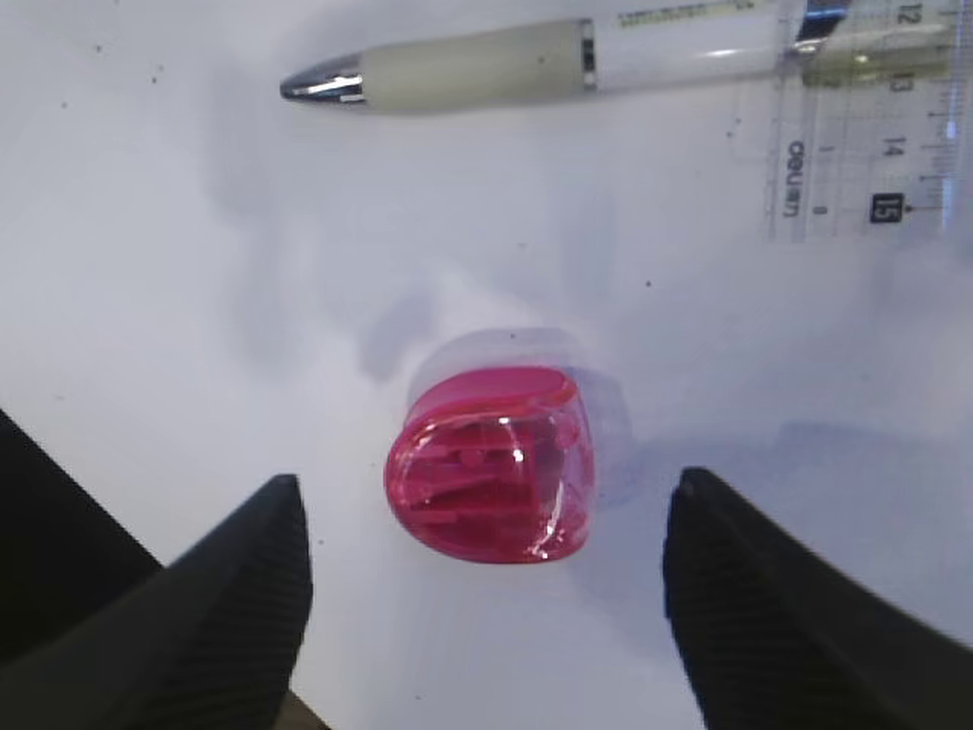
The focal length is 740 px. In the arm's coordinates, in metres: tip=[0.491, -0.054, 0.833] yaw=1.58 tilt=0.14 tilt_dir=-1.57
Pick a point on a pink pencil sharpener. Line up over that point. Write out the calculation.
Pink pencil sharpener: pixel (496, 463)
Spot straight below the gripper: (496, 426)
Gap right in the image: about 0.001 m
Gap up in the image: about -0.008 m
Image right, in the arm's axes = (cos(yaw), sin(yaw)) = (cos(1.58), sin(1.58)) = (-0.009, 1.000)
Image up, in the arm's axes = (-sin(yaw), cos(yaw)) = (-1.000, -0.009)
Move = gap right * image right + gap up * image up = 0.001 * (-0.009, 1.000) + (-0.008) * (-1.000, -0.009) = (0.008, 0.001) m
Goal = tip + move = (0.491, -0.054) + (0.008, 0.001) = (0.499, -0.053) m
Distance to move = sqrt(0.008^2 + 0.001^2) = 0.008 m
Already lined up (within 0.02 m)? 0.008 < 0.02, so yes
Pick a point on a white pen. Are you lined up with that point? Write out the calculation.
White pen: pixel (534, 61)
Spot straight below the gripper: (496, 426)
Gap right in the image: about 0.005 m
Gap up in the image: about 0.063 m
Image right, in the arm's axes = (cos(yaw), sin(yaw)) = (cos(1.58), sin(1.58)) = (-0.009, 1.000)
Image up, in the arm's axes = (-sin(yaw), cos(yaw)) = (-1.000, -0.009)
Move = gap right * image right + gap up * image up = 0.005 * (-0.009, 1.000) + 0.063 * (-1.000, -0.009) = (-0.063, 0.004) m
Goal = tip + move = (0.491, -0.054) + (-0.063, 0.004) = (0.428, -0.050) m
Distance to move = sqrt((-0.063)^2 + 0.004^2) = 0.063 m
Lined up (within 0.02 m)? 0.063 >= 0.02, so no
